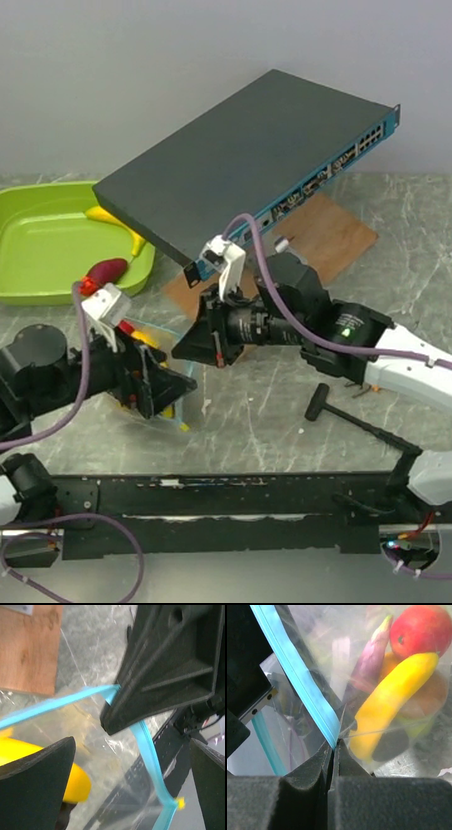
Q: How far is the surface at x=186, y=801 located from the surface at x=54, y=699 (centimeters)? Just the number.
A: 35.6
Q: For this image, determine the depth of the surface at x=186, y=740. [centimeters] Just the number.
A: 49.6
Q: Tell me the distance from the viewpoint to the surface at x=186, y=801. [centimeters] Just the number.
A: 43.4
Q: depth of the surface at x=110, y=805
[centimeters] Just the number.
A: 37.4
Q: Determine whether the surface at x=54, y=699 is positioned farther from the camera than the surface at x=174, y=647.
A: yep
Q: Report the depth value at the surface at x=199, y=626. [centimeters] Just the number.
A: 11.3
